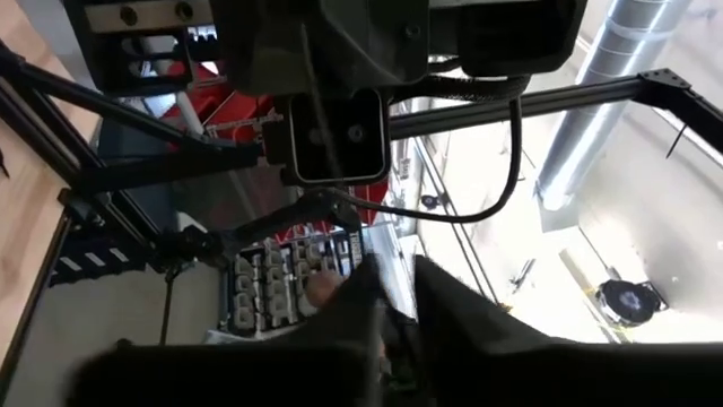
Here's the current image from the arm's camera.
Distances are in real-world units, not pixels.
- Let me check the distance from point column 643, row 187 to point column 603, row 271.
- Roughly 707 millimeters in a straight line.
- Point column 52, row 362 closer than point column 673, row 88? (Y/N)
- N
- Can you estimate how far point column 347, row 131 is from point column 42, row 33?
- That's roughly 687 millimeters.
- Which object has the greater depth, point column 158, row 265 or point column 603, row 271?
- Point column 603, row 271 is further away.
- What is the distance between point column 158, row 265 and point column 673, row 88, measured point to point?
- That's roughly 1068 millimeters.
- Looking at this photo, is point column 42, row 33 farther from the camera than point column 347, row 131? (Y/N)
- Y
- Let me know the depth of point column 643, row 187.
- The camera is 2082 millimeters from point column 643, row 187.
